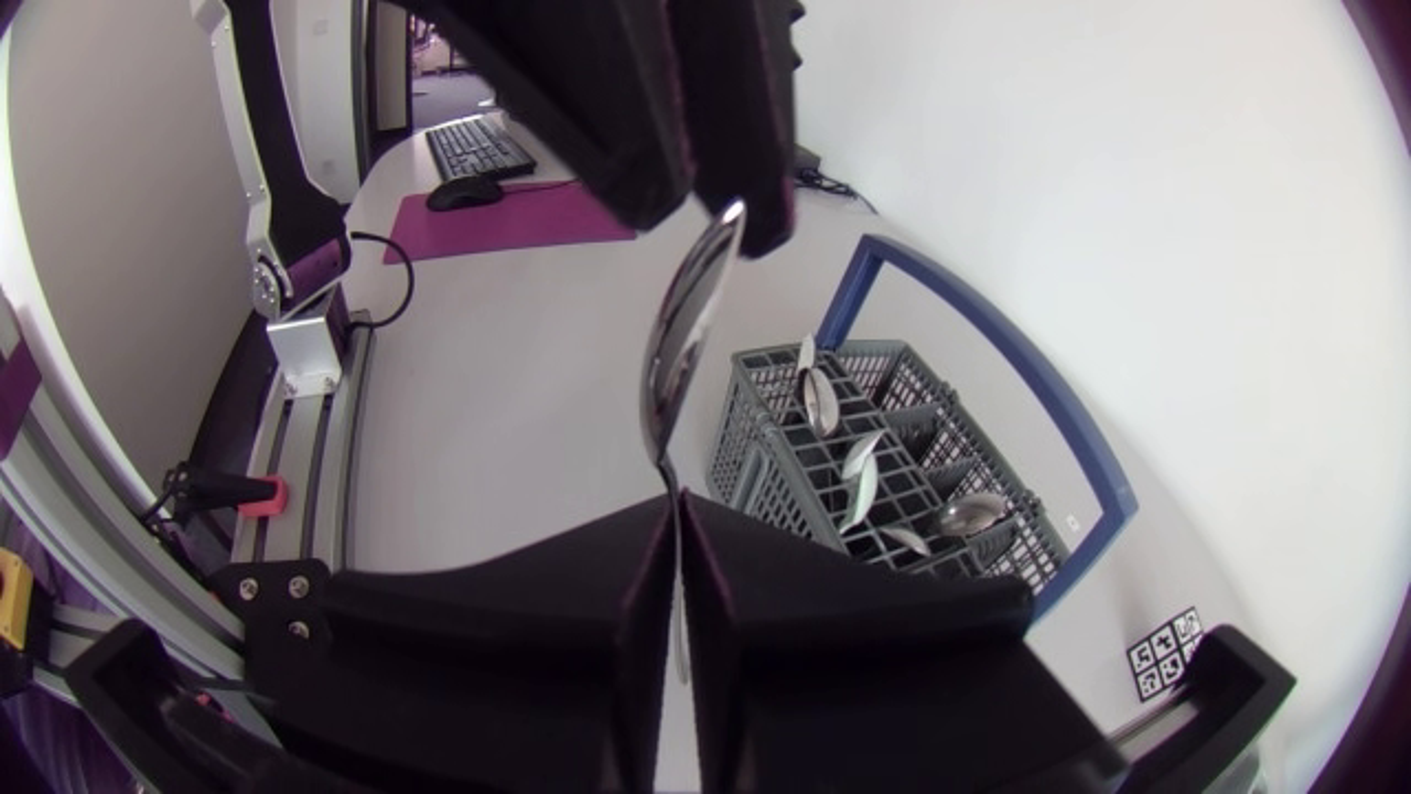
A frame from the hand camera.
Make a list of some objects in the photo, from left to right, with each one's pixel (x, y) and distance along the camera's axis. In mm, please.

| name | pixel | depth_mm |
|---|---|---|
| black computer mouse | [457, 192] | 672 |
| black keyboard | [475, 146] | 886 |
| purple mat | [539, 215] | 695 |
| gray plastic cutlery basket | [770, 464] | 275 |

